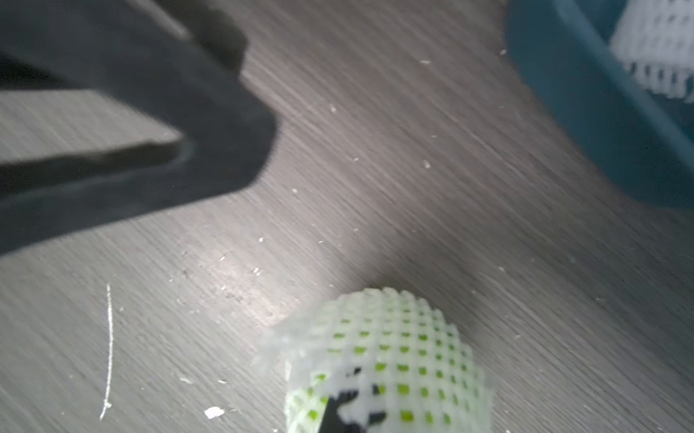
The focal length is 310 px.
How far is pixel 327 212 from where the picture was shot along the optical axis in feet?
0.591

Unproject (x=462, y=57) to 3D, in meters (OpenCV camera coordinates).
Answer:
(0.064, -0.082, 0.167)

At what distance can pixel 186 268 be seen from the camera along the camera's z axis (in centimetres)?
19.2

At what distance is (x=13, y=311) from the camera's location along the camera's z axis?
0.208 metres

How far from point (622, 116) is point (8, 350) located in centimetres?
35.2

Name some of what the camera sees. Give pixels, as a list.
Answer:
- net [391,351]

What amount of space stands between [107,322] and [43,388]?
61 millimetres

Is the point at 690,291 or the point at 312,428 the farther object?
the point at 690,291

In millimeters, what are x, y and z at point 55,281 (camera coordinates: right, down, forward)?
(-183, 38, 204)

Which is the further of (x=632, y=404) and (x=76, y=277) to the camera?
(x=76, y=277)

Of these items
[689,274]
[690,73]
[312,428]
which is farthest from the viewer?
[689,274]

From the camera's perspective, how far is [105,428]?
8.01 inches

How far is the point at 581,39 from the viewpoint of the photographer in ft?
0.328

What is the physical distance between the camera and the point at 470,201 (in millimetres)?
170

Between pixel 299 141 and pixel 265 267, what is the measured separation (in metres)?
0.071

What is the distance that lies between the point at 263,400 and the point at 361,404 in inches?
5.40

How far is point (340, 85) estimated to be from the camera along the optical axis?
17.6cm

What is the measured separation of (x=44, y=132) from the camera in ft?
0.655
